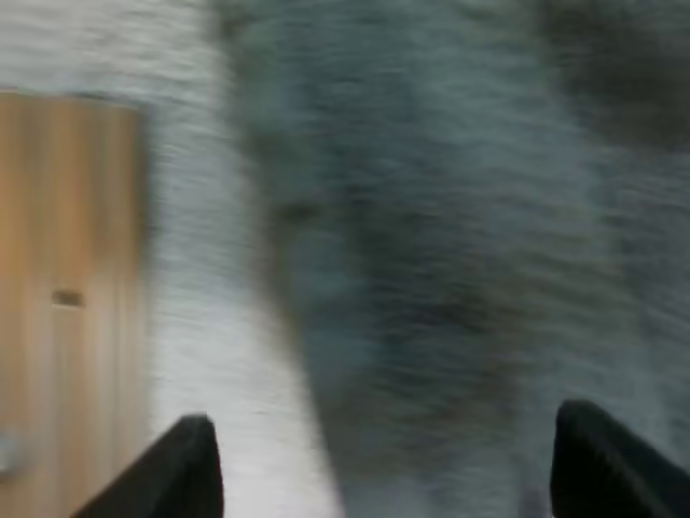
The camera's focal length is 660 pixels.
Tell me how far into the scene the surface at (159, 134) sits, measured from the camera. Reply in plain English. From where the picture was taken, the surface at (159, 134) is about 194 millimeters away.
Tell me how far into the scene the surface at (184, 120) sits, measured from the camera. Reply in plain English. From where the picture was taken, the surface at (184, 120) is about 193 millimeters away.
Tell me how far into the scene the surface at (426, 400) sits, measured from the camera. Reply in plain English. From where the picture was taken, the surface at (426, 400) is about 212 millimeters away.
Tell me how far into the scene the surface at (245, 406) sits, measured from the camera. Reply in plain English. From where the picture was taken, the surface at (245, 406) is about 214 millimeters away.
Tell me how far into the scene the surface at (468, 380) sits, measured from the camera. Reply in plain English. From where the picture was taken, the surface at (468, 380) is about 209 millimeters away.
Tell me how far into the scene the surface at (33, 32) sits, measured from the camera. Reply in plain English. From where the picture was taken, the surface at (33, 32) is about 189 millimeters away.
